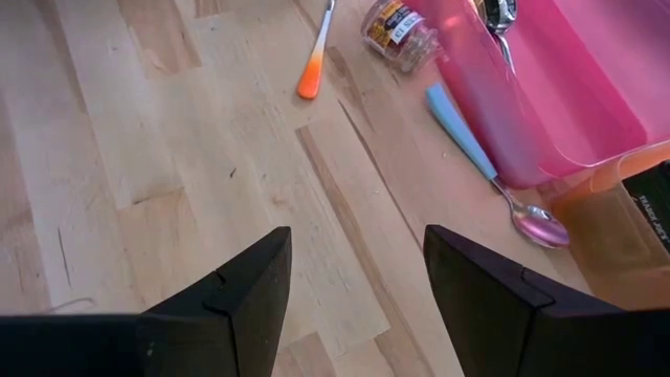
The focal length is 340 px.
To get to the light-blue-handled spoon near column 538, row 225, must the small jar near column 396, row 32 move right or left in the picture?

right

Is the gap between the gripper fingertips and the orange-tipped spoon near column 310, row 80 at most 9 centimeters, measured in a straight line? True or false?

false

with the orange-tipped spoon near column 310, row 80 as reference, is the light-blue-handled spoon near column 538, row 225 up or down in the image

down

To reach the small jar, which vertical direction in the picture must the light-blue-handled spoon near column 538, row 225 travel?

up

